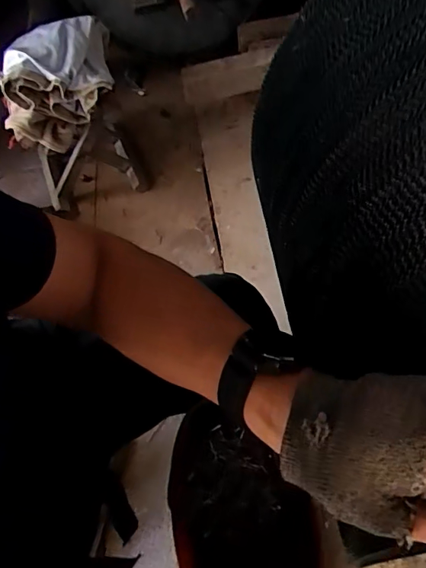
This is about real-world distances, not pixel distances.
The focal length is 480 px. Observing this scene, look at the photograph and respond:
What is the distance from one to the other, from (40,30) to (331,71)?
0.815 metres

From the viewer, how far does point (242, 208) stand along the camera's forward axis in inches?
47.25

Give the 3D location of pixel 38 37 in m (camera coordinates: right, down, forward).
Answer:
(-0.377, -0.535, 1.046)

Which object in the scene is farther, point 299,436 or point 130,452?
point 130,452

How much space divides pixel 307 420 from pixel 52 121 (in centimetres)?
94.8

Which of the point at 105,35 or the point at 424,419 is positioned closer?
the point at 424,419

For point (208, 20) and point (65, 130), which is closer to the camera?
point (65, 130)

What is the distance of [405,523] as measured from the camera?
10.25 inches

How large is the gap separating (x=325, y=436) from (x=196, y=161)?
1.142 meters

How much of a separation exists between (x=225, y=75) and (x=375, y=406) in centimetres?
112.7

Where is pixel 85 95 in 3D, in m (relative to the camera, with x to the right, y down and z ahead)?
(-0.260, -0.386, 0.987)

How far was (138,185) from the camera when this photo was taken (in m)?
1.265

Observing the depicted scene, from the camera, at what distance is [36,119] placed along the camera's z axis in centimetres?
101.8

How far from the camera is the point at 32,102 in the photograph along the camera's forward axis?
97.1 cm

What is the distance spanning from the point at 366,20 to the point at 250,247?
712 millimetres

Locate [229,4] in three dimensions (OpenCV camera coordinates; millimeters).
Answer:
(44, -757, 1279)

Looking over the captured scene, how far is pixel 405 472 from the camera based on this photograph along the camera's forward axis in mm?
238

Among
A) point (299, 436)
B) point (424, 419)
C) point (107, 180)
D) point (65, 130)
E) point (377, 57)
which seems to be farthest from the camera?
point (107, 180)

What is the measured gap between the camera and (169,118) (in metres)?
1.398

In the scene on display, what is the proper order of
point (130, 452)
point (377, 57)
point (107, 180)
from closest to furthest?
point (377, 57) → point (130, 452) → point (107, 180)

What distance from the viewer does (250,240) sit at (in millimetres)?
1152

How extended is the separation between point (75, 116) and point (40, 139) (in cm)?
9.0

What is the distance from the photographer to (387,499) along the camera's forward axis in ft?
0.846
